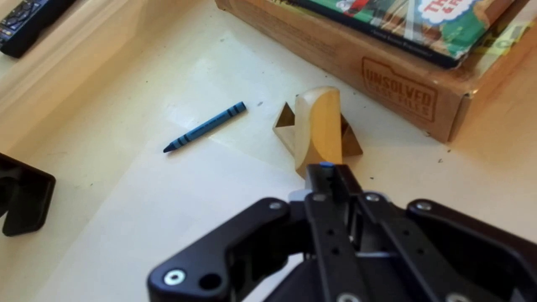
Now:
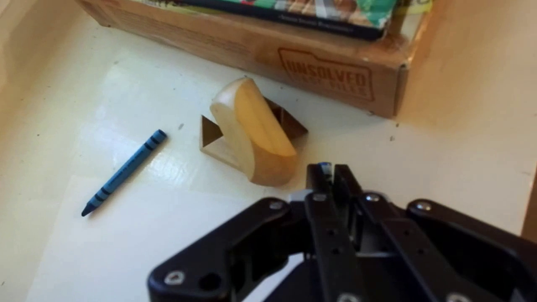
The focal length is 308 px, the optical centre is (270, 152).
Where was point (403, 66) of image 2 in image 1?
[467, 95]
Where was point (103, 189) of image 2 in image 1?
[185, 136]
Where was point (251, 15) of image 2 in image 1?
[349, 25]
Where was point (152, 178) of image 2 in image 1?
[226, 138]
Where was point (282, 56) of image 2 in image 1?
[363, 64]
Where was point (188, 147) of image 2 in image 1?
[261, 122]
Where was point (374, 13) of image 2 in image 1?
[454, 45]
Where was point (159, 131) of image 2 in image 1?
[242, 102]
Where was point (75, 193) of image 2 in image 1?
[163, 133]
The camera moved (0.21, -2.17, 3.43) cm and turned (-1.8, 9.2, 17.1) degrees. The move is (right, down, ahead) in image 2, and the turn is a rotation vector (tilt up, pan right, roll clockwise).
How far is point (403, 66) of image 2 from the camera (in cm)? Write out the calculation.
Match in image 1: (467, 95)
Lens distortion: small
Without the rotation = (467, 95) rotated by (1.8, -9.2, -17.1) degrees = (381, 45)
Parallax in x = 381 − 403 = -22 px
Pixels from centre = 381 − 270 = 111 px
Depth = (focal length × move right − pixels from centre × move ahead) ÷ parallax = (308 × 0.21 − 111 × 3.43) ÷ (-22) = (64.68 − 380.73) ÷ (-22) = -316.05 ÷ (-22) = 14.4 cm
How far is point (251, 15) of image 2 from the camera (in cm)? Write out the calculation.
Match in image 1: (349, 25)
Lens distortion: small
Without the rotation = (349, 25) rotated by (1.8, -9.2, -17.1) degrees = (258, 6)
Parallax in y = 6 − 15 = -9 px, too small to triangulate
Estimated depth ≈ 17.7 cm
